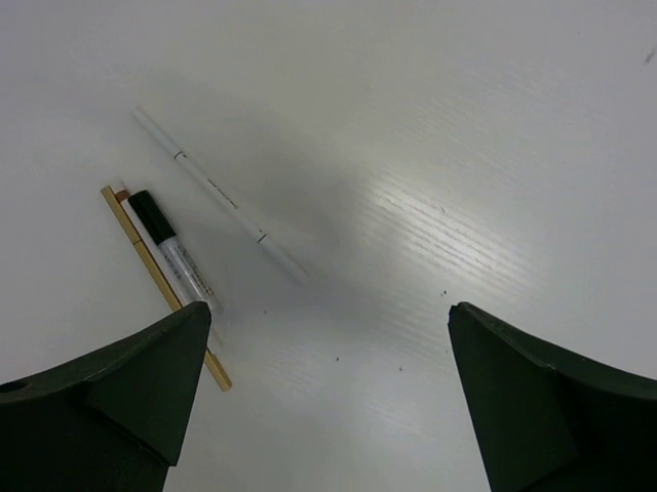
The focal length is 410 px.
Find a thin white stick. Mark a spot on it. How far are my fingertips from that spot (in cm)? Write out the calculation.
Where the fingertips would meet: pixel (328, 309), depth: about 14.9 cm
Thin white stick: pixel (261, 238), depth: about 25.7 cm
Forward = object depth - fingertip depth = 25.7 - 14.9 = 10.8 cm
Right of the fingertips: about -4.5 cm
Down from the fingertips: about -3.0 cm
Distance = sqrt(forward^2 + right^2 + down^2) = sqrt(10.8^2 + (-4.5)^2 + (-3.0)^2) = 12.1 cm
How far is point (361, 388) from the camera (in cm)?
27.0
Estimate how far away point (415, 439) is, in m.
0.273
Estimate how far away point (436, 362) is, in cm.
26.7
